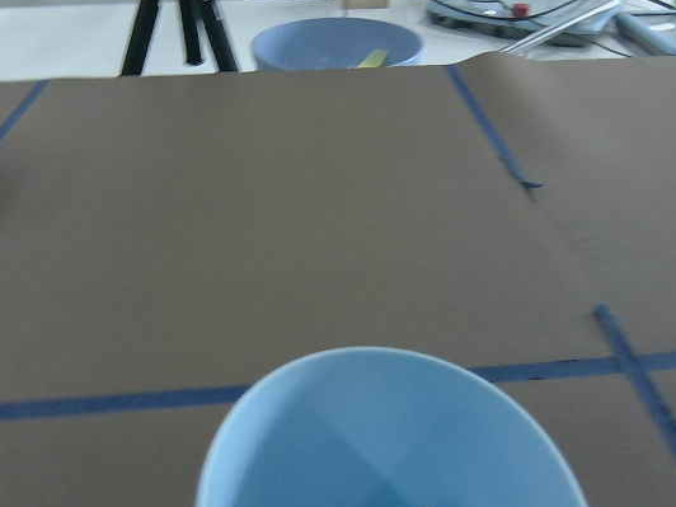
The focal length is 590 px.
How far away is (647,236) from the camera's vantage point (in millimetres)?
368

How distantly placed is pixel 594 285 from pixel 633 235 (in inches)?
2.41

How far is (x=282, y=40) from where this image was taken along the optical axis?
27.95 inches

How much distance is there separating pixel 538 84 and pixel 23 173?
453 millimetres

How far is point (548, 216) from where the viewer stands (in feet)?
1.27

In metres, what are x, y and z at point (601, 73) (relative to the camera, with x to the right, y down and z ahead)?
(0.259, -0.177, 0.582)

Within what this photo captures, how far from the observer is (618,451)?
9.84 inches

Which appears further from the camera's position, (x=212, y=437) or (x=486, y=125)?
(x=486, y=125)

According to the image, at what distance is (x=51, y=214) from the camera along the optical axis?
0.39m

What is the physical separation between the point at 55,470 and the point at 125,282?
0.390 ft

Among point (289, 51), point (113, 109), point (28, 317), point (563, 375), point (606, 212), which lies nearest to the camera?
point (563, 375)

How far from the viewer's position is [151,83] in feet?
1.86

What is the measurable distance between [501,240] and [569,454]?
0.485 ft

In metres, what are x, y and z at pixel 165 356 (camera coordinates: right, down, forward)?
(-0.085, 0.051, 0.293)

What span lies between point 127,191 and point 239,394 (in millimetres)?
204

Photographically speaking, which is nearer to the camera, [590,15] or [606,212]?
[606,212]

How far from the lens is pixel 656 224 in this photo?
14.92 inches

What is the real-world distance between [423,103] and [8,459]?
41.7 cm

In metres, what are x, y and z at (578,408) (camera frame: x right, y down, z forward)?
(0.107, 0.069, 0.267)

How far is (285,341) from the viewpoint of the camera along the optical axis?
301mm

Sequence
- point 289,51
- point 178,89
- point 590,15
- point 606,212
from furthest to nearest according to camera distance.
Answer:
point 590,15 > point 289,51 > point 178,89 > point 606,212

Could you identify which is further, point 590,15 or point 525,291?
point 590,15

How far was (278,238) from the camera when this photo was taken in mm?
369
